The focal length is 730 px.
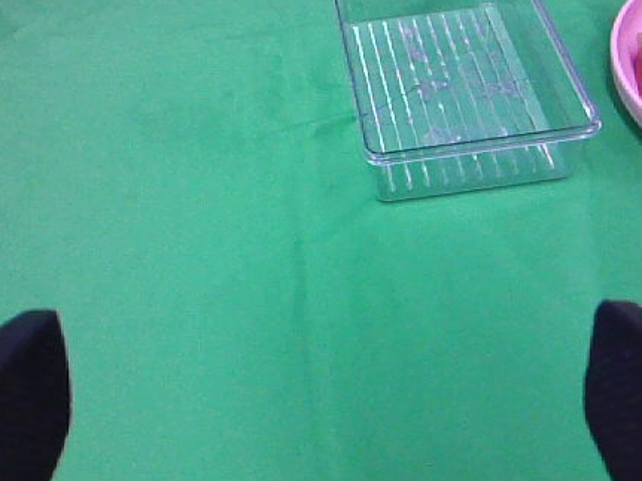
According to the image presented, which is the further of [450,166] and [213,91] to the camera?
[213,91]

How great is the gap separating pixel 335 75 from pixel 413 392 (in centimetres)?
23.8

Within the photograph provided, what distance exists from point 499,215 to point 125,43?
309 millimetres

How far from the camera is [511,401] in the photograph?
14.66 inches

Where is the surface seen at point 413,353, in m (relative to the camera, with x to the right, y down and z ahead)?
(0.048, 0.058, 0.390)

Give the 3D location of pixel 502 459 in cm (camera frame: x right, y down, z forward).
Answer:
(8.5, 10.1, 35.7)

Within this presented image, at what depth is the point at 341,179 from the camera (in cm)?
45.9

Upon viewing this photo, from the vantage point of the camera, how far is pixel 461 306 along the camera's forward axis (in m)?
0.403

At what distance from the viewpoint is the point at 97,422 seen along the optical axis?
38.2cm

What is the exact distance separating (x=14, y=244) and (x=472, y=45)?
335mm

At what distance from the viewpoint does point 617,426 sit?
0.375 feet

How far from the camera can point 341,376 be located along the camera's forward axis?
0.386 m

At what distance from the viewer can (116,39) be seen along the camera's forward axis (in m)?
0.552

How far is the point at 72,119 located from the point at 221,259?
0.166 meters

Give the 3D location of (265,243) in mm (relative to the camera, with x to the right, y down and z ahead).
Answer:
(-33, 2, 436)

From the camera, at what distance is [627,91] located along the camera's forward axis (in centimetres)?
44.4

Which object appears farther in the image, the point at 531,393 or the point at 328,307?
the point at 328,307

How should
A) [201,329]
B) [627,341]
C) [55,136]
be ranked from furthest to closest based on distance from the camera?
[55,136]
[201,329]
[627,341]

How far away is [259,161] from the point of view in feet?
1.549

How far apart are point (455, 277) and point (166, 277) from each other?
6.46 inches

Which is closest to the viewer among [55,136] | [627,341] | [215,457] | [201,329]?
[627,341]

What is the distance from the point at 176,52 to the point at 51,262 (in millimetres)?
189

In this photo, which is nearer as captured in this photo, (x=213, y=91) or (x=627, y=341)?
(x=627, y=341)
